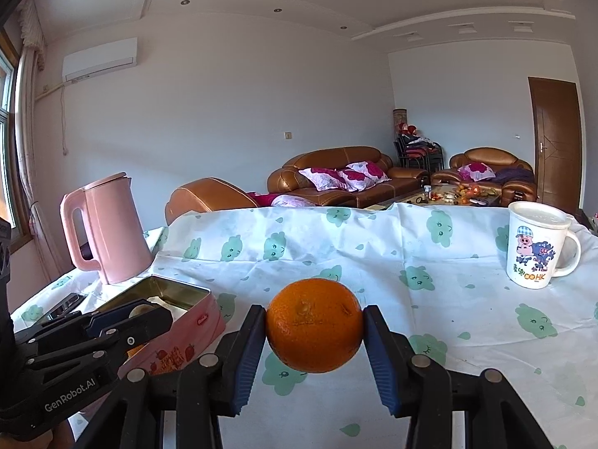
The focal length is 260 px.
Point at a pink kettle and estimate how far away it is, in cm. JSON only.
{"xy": [121, 254], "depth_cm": 41.6}
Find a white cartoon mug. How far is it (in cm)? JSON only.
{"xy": [529, 270], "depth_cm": 23.8}
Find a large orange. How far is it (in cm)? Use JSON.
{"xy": [314, 316], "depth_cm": 10.3}
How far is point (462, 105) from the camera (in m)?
3.197
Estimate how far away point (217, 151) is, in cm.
240.3
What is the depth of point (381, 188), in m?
2.768
